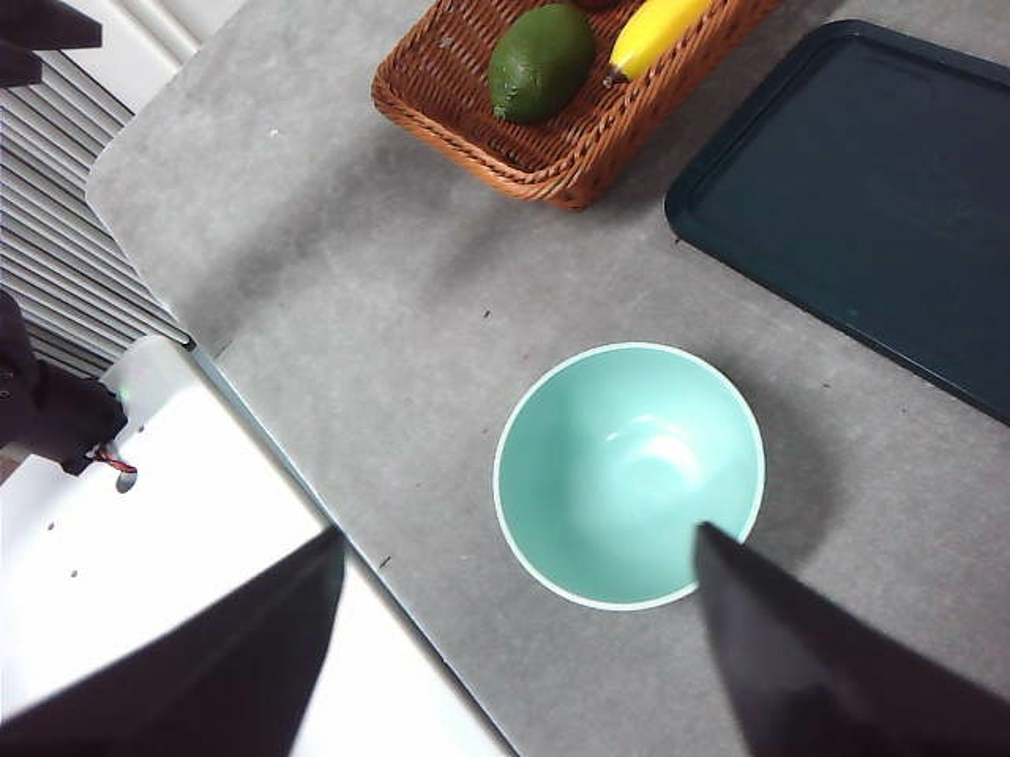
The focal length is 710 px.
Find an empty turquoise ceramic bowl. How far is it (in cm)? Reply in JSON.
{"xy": [628, 475], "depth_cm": 35.8}
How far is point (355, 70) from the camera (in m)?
0.59
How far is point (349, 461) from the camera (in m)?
0.44
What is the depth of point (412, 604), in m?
0.38
